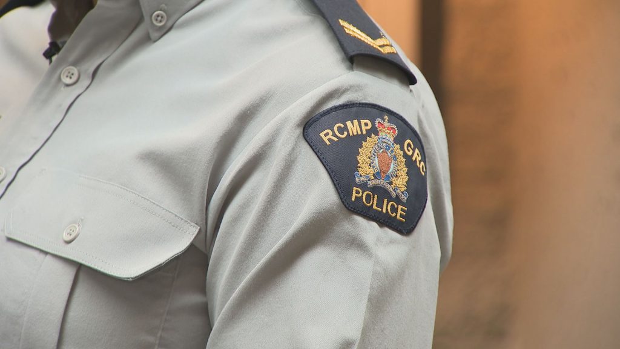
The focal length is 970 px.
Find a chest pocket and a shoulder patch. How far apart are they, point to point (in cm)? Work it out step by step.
Chest pocket: at (97, 225), depth ≈ 63.7 cm
Shoulder patch: at (372, 161), depth ≈ 61.9 cm
Difference across the image ≈ 18.4 cm
Depth difference = 63.7 − 61.9 = 1.8 cm
Total distance = √(difference across the image² + depth difference²) = √(18.4² + 1.8²) = 18.5 cm
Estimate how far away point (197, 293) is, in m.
0.646
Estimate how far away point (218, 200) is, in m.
0.627
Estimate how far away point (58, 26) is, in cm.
75.8
